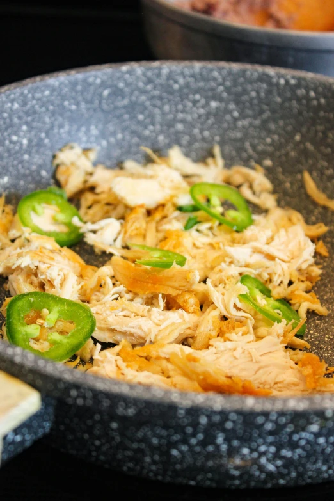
Query: Actual length of the sliced green pepper seen at (54,315), please.
A) 7 centimetres B) 3 centimetres
Result: B
Query: depth of the sliced green pepper seen at (54,315)
A) 104 centimetres B) 31 centimetres C) 57 centimetres
Result: B
